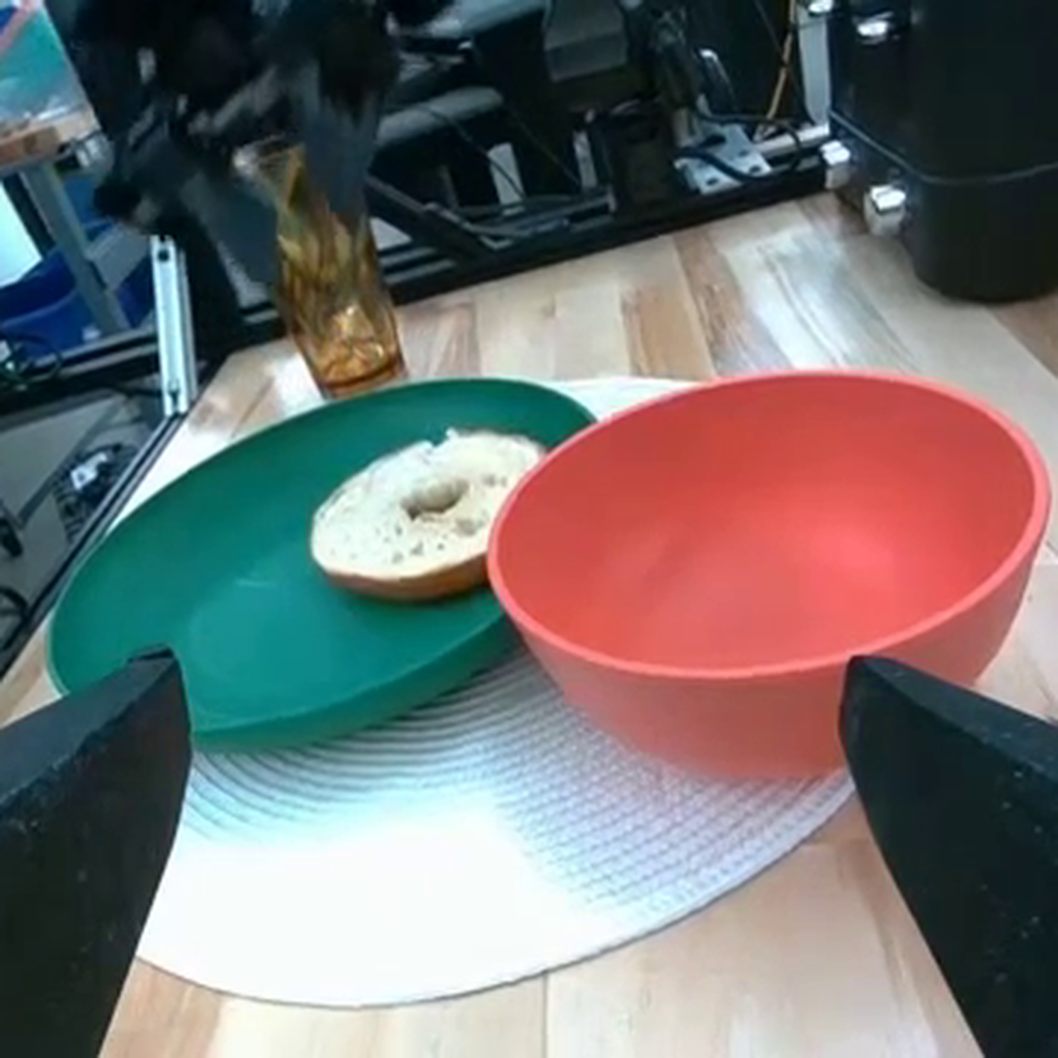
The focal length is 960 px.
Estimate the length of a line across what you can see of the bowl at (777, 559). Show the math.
Real size ~ 14.6 cm
Opposite edges: (563, 692), (1000, 416)
Size in the image = sqrt((1000 - 563)**2 + (692 - 416)**2) = 517 px
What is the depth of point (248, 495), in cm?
49.6
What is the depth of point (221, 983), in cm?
27.3
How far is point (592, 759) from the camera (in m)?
0.299
